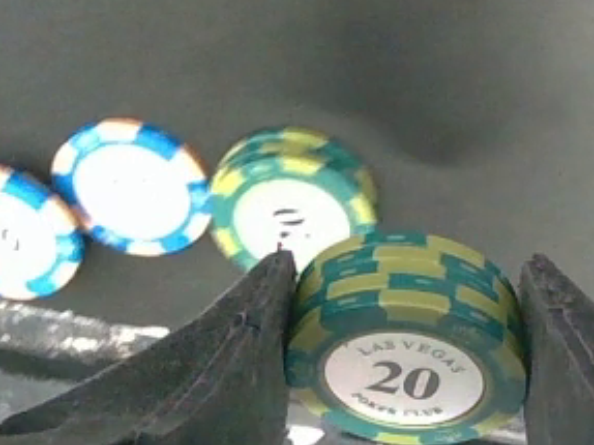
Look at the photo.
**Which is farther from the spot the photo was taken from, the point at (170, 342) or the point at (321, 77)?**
the point at (321, 77)

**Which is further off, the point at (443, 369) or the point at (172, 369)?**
the point at (443, 369)

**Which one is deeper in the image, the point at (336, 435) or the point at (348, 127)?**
the point at (336, 435)

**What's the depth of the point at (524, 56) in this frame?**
16.7 cm

